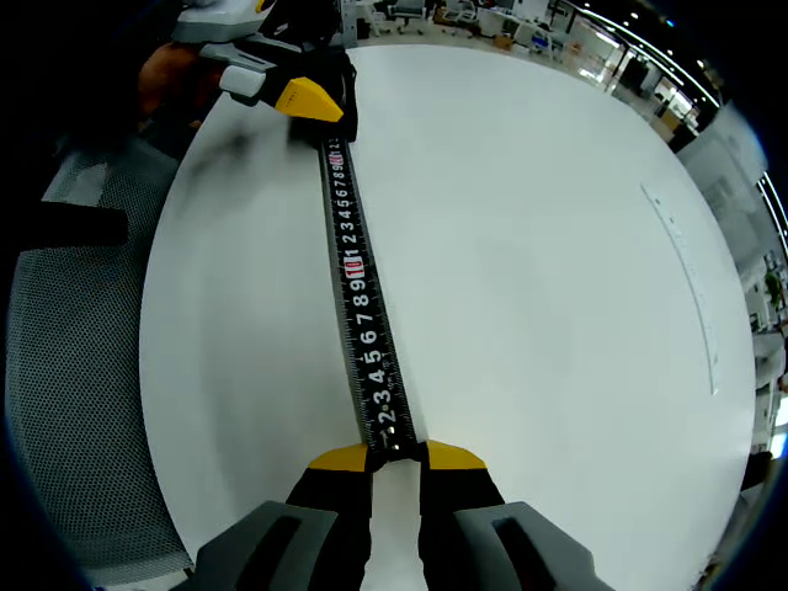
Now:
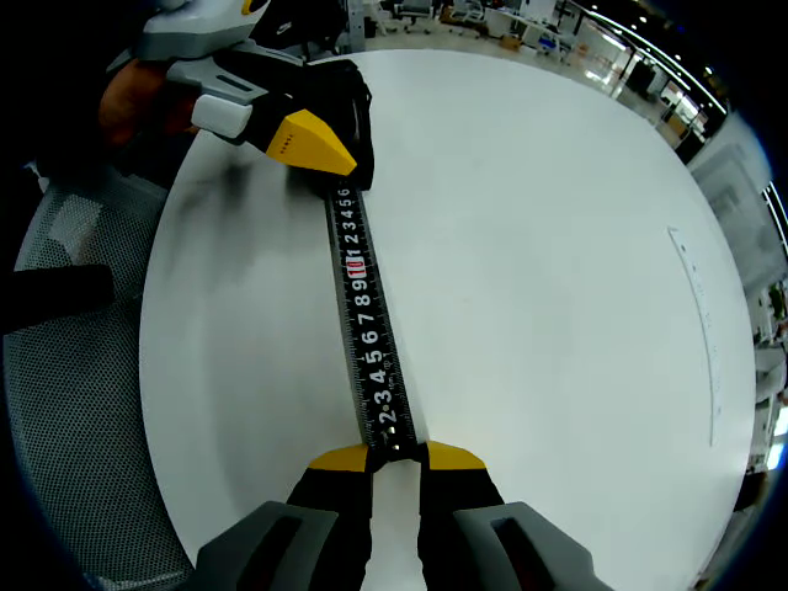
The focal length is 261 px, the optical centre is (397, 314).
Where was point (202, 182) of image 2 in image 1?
[213, 149]
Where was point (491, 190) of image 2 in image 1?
[455, 140]
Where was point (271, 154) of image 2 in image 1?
[279, 108]
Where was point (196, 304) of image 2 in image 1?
[202, 235]
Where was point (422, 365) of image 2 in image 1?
[392, 259]
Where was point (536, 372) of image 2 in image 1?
[500, 271]
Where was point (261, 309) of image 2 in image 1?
[258, 229]
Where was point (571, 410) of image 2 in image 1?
[544, 312]
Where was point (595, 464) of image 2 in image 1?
[581, 378]
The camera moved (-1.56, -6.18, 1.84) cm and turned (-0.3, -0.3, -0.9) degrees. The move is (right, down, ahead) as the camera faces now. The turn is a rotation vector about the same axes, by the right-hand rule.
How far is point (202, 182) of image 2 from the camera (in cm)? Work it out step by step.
In image 1: (213, 149)
Lens distortion: too large to triangulate
Estimated depth ≈ 18.1 cm
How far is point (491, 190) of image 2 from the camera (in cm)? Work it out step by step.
In image 1: (455, 140)
Lens distortion: too large to triangulate
Estimated depth ≈ 17.3 cm
